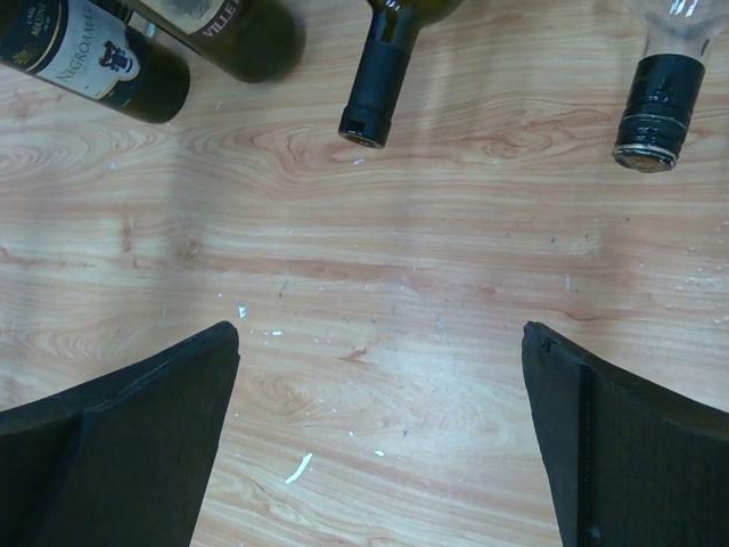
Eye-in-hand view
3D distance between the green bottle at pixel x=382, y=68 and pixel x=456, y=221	116 mm.
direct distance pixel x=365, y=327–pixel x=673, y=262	209 mm.
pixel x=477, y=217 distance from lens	333 mm.
